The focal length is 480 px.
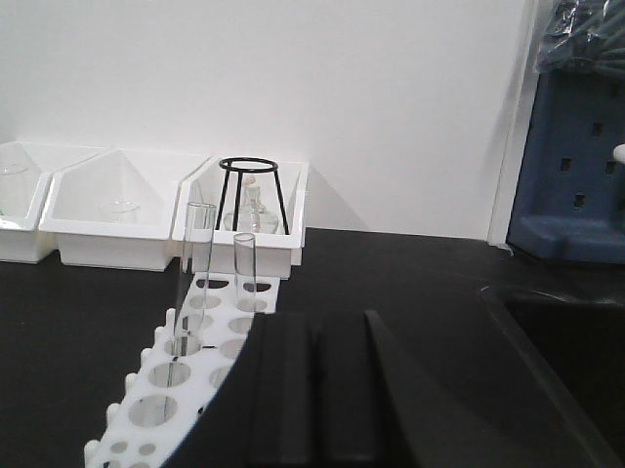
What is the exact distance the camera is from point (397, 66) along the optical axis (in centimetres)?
74.0

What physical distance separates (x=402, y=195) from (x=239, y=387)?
738mm

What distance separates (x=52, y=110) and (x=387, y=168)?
53.6cm

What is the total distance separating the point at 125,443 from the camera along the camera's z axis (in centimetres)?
22.6

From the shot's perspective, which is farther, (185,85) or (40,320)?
(185,85)

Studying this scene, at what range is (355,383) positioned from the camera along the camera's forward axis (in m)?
0.087

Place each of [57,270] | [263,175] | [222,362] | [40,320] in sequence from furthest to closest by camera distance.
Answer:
1. [263,175]
2. [57,270]
3. [40,320]
4. [222,362]

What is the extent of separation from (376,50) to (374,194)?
0.739ft

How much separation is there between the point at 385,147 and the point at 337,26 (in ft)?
0.646

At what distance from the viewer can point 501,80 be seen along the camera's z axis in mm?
746

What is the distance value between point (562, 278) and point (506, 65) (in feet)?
1.068

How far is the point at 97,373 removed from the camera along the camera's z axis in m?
0.417

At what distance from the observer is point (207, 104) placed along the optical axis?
76.0cm

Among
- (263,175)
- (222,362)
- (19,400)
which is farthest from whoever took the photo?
(263,175)

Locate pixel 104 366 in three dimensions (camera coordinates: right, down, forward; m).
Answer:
(-0.182, 0.130, 0.428)

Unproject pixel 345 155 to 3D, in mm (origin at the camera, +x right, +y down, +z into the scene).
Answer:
(54, -102, 783)

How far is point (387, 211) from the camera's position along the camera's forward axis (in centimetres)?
81.0

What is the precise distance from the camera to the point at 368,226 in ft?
2.685

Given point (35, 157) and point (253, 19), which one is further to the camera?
point (35, 157)

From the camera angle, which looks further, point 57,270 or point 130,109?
point 130,109

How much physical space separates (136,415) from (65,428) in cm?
15.6

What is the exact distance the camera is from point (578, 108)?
72.7 cm

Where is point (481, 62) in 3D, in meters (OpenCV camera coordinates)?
(0.257, -0.236, 0.738)
